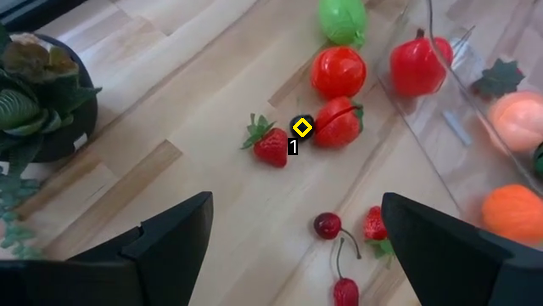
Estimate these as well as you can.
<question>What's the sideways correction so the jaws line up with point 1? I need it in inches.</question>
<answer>0.6 in right</answer>
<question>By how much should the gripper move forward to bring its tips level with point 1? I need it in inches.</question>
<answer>6.0 in</answer>
